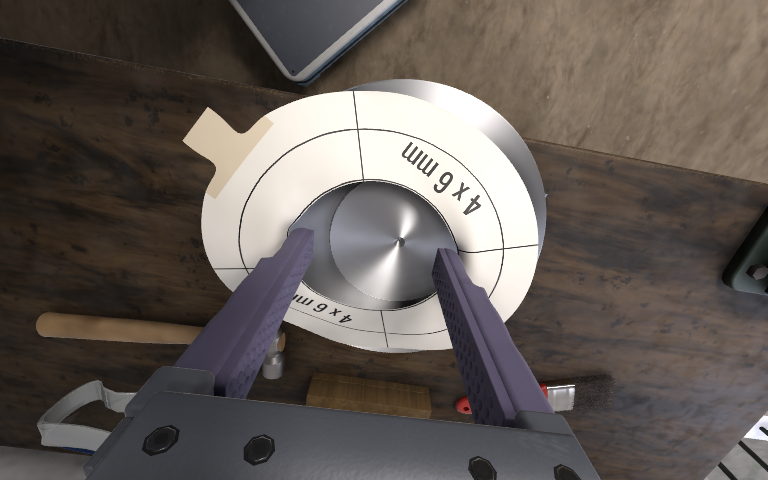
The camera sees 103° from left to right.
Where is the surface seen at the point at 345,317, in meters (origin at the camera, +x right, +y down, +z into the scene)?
(-0.025, 0.050, 0.198)

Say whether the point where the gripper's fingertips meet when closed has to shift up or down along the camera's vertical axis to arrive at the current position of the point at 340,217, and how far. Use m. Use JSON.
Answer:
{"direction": "up", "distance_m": 0.020}

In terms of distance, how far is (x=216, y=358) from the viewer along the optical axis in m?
0.076

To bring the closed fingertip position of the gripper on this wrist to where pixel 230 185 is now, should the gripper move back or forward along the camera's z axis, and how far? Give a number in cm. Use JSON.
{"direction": "back", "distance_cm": 2.0}

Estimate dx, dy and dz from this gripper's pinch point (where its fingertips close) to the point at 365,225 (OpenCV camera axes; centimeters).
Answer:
(-0.6, -1.5, 1.3)

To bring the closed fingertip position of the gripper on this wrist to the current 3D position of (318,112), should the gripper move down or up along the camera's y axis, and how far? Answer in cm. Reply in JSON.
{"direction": "up", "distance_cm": 6.9}

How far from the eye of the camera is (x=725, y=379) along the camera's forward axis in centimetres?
44.8

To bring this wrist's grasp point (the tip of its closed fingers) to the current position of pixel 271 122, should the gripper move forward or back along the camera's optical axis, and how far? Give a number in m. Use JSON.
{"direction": "back", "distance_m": 0.023}

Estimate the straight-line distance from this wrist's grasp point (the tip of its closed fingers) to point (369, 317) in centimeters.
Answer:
5.0

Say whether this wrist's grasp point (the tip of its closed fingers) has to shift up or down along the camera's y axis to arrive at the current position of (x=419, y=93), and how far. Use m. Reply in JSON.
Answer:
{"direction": "up", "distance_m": 0.081}

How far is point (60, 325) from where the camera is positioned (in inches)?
15.32

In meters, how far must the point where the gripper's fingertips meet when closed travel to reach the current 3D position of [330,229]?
0.033

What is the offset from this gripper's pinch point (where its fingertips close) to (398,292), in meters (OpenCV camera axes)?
(0.014, 0.027, 0.031)

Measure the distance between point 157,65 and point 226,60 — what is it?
0.798 ft

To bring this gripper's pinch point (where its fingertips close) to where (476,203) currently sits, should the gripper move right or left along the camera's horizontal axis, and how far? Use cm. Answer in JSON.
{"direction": "right", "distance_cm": 5.2}

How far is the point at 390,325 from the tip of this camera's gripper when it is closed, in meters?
0.057

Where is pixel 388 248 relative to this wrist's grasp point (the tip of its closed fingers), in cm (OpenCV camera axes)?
(0.8, -0.2, 1.9)

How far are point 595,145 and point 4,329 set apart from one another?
1.585 metres

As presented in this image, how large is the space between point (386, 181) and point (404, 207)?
2.5cm

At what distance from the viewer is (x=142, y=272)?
0.385 metres
